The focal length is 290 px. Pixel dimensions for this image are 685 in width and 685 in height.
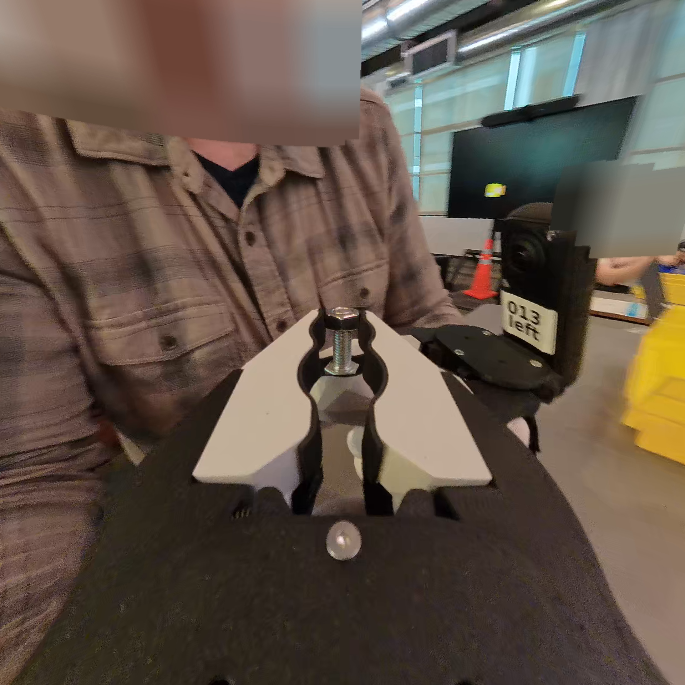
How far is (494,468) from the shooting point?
65 mm

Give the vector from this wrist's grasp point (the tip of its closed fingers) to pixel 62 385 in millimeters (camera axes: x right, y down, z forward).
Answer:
(-218, 48, 71)

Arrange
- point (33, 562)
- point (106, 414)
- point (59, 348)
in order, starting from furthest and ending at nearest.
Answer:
1. point (106, 414)
2. point (59, 348)
3. point (33, 562)

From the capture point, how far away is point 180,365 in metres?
0.26

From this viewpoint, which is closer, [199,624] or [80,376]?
[199,624]

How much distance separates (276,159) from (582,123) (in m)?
3.79

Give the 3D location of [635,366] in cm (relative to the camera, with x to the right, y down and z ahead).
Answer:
(39.1, 3.2, 38.4)

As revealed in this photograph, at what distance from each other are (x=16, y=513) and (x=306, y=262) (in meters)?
0.28

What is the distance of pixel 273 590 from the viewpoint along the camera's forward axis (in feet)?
0.14

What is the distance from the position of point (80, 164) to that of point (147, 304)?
0.11 m

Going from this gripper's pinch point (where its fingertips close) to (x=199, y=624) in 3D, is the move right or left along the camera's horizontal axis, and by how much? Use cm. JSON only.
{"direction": "left", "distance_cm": 2.0}

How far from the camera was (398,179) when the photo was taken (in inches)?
13.72

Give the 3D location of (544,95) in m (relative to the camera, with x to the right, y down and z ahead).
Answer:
(2.669, -3.257, 3.788)

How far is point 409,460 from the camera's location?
67 millimetres

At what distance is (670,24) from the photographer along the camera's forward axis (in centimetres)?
297.6

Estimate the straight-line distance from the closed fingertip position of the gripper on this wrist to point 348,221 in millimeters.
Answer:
211

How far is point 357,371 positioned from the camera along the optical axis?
0.494ft

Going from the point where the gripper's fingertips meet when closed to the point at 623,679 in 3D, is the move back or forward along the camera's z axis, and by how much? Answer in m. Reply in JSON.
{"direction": "back", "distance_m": 0.115}

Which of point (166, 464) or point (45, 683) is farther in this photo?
point (166, 464)

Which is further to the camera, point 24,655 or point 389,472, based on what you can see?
point 24,655

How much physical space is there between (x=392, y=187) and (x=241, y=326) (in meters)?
0.24

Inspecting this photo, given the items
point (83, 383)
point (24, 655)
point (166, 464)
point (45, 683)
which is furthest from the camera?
point (83, 383)

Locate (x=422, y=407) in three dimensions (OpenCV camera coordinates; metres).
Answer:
(0.023, 0.018, 0.081)

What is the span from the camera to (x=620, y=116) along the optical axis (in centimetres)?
247.2

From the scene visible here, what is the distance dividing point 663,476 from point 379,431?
399 mm

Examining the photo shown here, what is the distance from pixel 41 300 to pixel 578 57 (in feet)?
18.41

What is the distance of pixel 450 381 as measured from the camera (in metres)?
0.09
